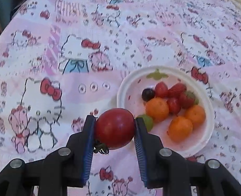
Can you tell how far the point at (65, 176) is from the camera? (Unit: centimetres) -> ~6.7 centimetres
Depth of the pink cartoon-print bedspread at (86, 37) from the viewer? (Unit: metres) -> ~0.370 metres
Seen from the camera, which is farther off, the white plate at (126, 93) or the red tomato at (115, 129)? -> The white plate
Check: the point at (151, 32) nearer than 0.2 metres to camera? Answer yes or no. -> No
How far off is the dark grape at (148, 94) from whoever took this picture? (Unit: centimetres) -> ~30.2 centimetres
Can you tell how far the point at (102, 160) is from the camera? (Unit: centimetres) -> ~22.6 centimetres
